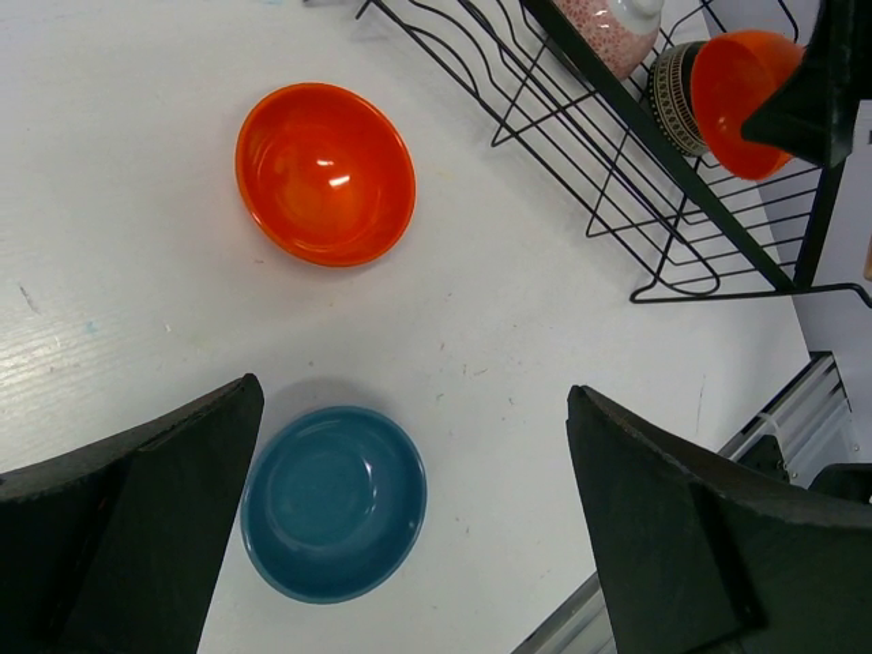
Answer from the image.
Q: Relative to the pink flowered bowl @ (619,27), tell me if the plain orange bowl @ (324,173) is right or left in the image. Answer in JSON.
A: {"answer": "left"}
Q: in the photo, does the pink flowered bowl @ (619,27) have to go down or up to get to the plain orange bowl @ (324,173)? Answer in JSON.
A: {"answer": "down"}
